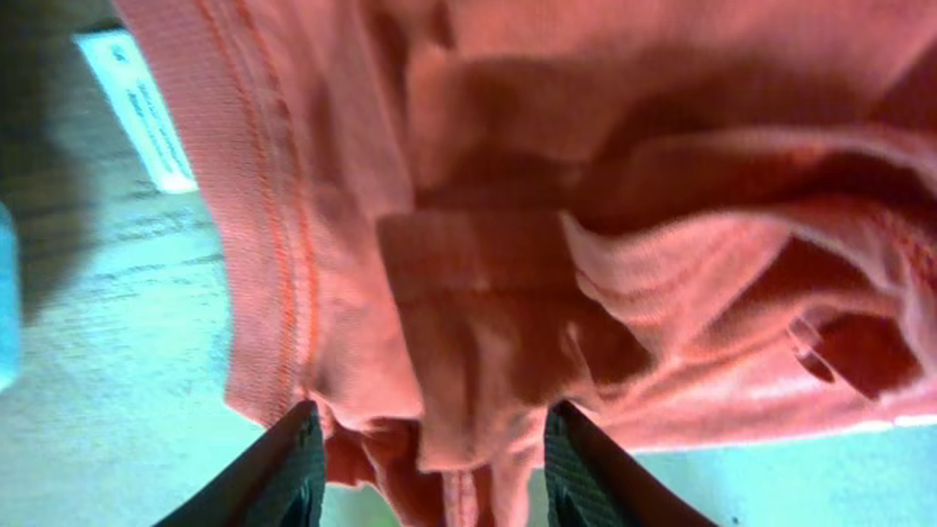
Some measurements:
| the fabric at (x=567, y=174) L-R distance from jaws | right 3 cm |
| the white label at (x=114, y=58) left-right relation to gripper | left |
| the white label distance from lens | 9 cm |
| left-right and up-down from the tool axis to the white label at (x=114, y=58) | left 6 cm, up 6 cm |
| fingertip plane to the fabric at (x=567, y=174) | 4 cm |
